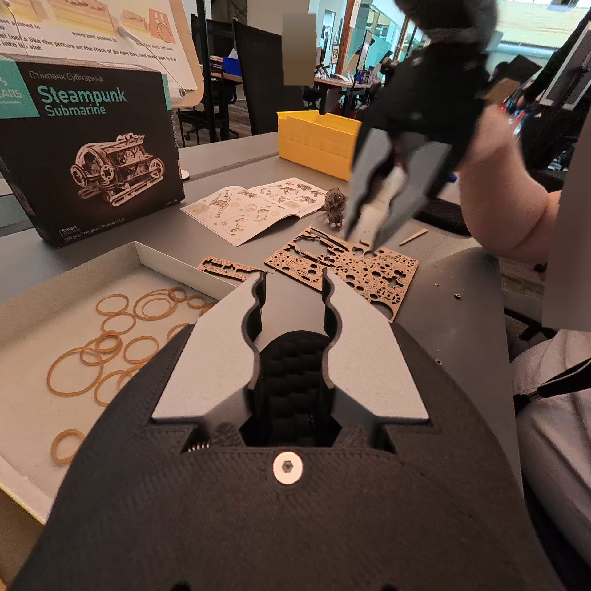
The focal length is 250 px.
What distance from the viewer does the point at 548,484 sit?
0.888 feet

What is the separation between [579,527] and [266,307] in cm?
38.2

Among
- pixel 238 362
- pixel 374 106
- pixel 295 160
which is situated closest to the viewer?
pixel 238 362

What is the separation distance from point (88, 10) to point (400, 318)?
54.7 cm

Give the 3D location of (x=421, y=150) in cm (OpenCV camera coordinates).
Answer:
(10.7, -12.3, 20.9)

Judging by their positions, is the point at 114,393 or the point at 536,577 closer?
the point at 536,577

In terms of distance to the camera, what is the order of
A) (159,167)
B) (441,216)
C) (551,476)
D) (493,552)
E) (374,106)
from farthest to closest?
(441,216) → (159,167) → (551,476) → (374,106) → (493,552)

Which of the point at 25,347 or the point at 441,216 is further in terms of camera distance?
the point at 441,216

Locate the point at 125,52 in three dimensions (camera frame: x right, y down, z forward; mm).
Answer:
(-240, -342, 349)

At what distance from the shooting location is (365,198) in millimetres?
243

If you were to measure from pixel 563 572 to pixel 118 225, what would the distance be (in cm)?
64.3

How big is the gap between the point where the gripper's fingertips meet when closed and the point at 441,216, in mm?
486

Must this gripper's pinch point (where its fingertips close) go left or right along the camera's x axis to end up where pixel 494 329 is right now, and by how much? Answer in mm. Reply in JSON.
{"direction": "right", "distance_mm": 248}

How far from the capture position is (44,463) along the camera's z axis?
0.155 metres

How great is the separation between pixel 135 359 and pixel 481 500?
0.785 feet

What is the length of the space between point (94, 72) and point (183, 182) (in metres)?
0.236

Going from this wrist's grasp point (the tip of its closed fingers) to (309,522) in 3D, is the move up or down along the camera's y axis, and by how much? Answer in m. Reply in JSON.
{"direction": "down", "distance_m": 0.054}

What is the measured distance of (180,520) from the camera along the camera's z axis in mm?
43

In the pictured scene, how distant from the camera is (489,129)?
0.750 ft

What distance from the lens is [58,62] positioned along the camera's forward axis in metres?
0.236

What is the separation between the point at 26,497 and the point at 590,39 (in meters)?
2.326

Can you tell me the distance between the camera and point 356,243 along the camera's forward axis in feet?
1.354

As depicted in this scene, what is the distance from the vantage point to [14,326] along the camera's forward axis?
20.8 cm

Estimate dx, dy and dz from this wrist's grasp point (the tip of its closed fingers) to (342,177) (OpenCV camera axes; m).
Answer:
(0.122, -0.288, 0.483)

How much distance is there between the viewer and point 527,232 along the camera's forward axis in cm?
35.9

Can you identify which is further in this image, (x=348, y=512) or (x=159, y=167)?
(x=159, y=167)

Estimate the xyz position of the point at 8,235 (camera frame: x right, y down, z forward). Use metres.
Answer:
(-0.354, -0.074, 0.306)
